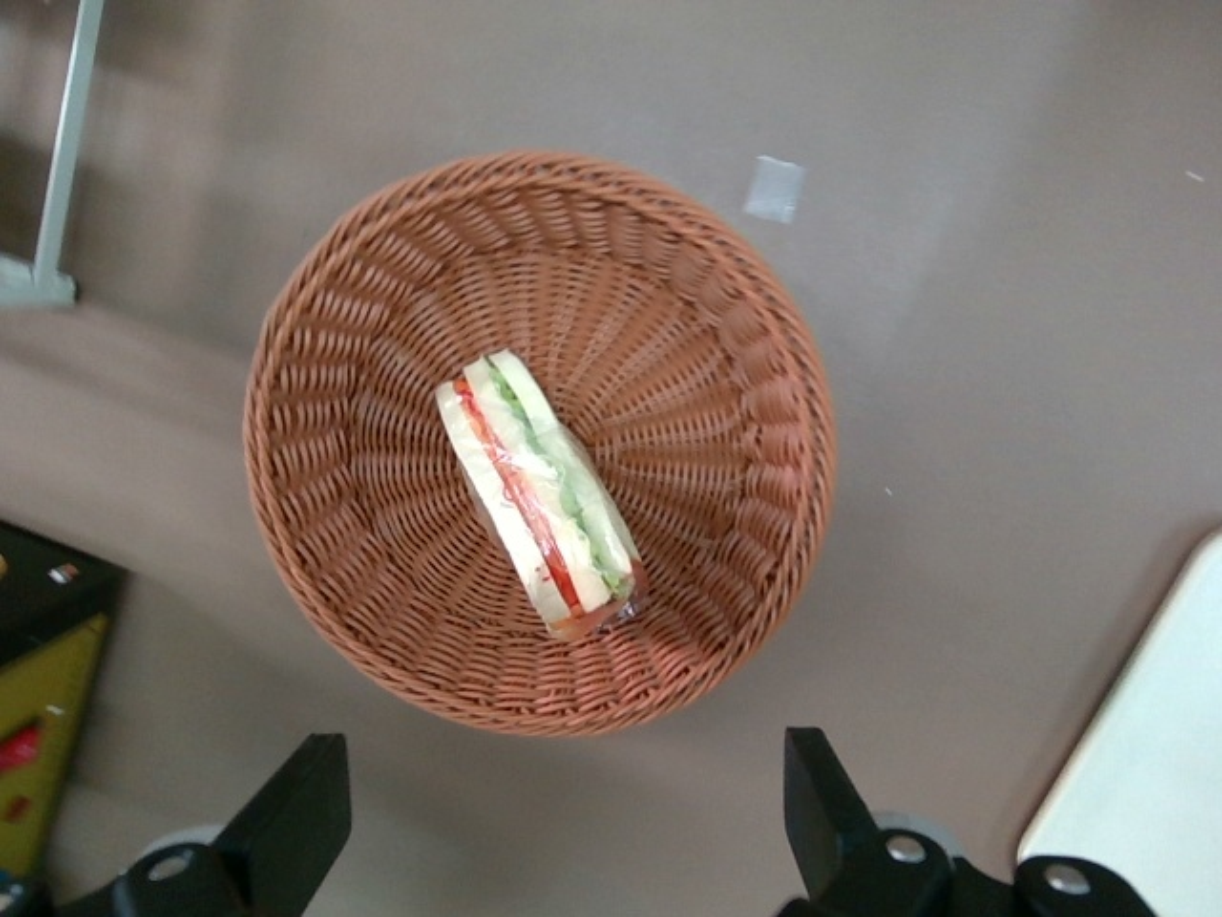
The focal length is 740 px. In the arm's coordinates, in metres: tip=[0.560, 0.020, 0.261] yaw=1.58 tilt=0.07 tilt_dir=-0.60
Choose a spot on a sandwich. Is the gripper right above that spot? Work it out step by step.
Sandwich: pixel (541, 495)
Where the gripper would land: (602, 503)
Gap right in the image ≈ -0.027 m
Gap up in the image ≈ 0.002 m
Image right, in the arm's axes = (cos(yaw), sin(yaw)) = (cos(1.58), sin(1.58)) = (-0.009, 1.000)
Image up, in the arm's axes = (-sin(yaw), cos(yaw)) = (-1.000, -0.009)
Move = gap right × image right + gap up × image up = -0.027 × (-0.009, 1.000) + 0.002 × (-1.000, -0.009) = (-0.002, -0.027) m
New position = tip + move = (0.560, 0.020) + (-0.002, -0.027) = (0.558, -0.007) m
Distance to move = √((-0.002)² + (-0.027)²) = 0.027 m
Lined up (within 0.02 m)? 0.027 ≥ 0.02, so no
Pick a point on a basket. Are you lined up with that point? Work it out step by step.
Basket: pixel (363, 575)
Where the gripper would land: (602, 503)
Gap right in the image ≈ -0.138 m
Gap up in the image ≈ -0.060 m
Image right, in the arm's axes = (cos(yaw), sin(yaw)) = (cos(1.58), sin(1.58)) = (-0.009, 1.000)
Image up, in the arm's axes = (-sin(yaw), cos(yaw)) = (-1.000, -0.009)
Move = gap right × image right + gap up × image up = -0.138 × (-0.009, 1.000) + (-0.060) × (-1.000, -0.009) = (0.061, -0.137) m
New position = tip + move = (0.560, 0.020) + (0.061, -0.137) = (0.621, -0.117) m
Distance to move = √(0.061² + (-0.137)²) = 0.150 m
Lined up (within 0.02 m)? 0.150 ≥ 0.02, so no
